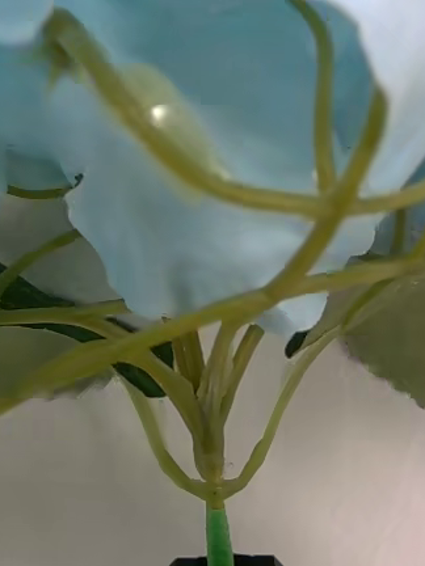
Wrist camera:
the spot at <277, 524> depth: 120 mm
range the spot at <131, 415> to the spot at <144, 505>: 23 mm
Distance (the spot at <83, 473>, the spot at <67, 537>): 17 mm
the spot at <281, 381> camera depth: 122 mm
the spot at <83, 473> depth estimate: 127 mm
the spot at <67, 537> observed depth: 127 mm
